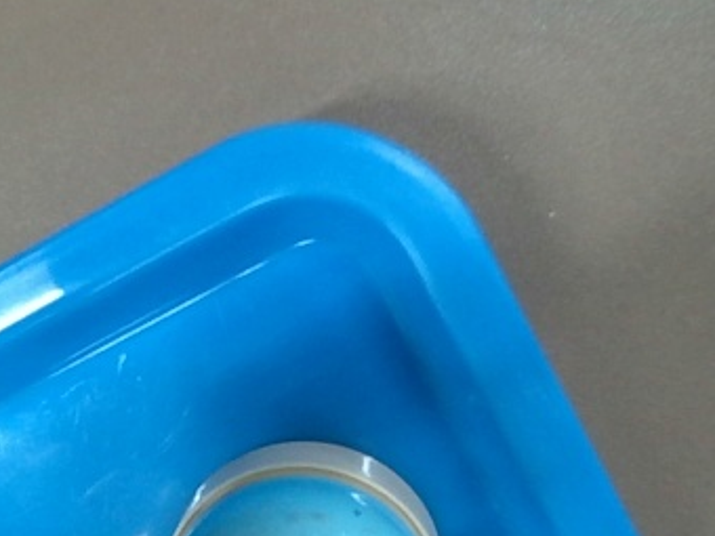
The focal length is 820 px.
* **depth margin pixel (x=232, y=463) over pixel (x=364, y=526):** 2.4 cm
